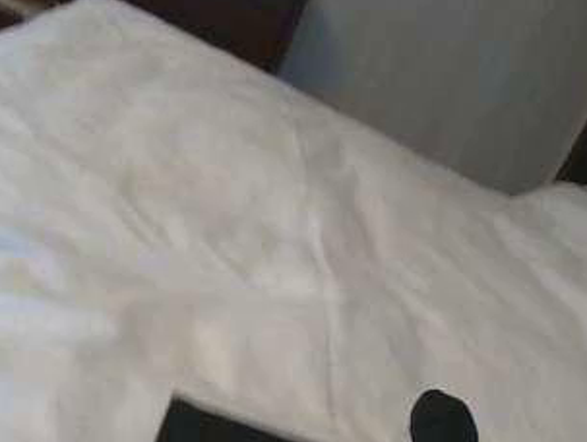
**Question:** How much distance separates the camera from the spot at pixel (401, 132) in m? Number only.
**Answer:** 3.73

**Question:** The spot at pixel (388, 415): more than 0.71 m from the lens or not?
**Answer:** No.

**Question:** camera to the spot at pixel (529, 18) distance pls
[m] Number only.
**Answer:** 3.60

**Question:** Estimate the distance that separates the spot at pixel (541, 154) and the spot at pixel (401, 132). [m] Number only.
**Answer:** 0.75

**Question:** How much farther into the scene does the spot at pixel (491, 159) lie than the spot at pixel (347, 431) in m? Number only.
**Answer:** 3.36

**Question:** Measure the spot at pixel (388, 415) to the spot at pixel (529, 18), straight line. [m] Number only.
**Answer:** 3.45

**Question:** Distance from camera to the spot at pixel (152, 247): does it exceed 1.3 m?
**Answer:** No.

